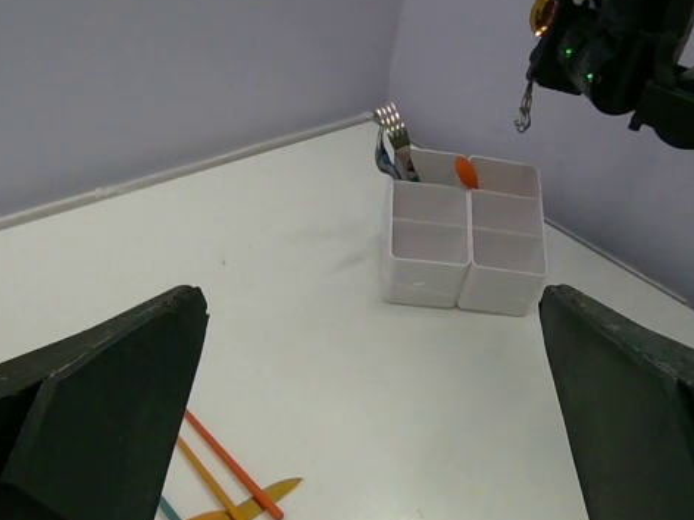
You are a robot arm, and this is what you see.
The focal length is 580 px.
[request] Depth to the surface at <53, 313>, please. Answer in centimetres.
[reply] approximately 61.5 centimetres
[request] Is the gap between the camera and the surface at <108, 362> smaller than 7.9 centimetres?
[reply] no
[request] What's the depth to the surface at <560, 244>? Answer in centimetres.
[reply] approximately 84.1 centimetres
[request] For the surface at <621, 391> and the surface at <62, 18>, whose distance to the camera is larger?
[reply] the surface at <62, 18>
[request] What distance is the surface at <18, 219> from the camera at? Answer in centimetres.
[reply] approximately 72.6 centimetres
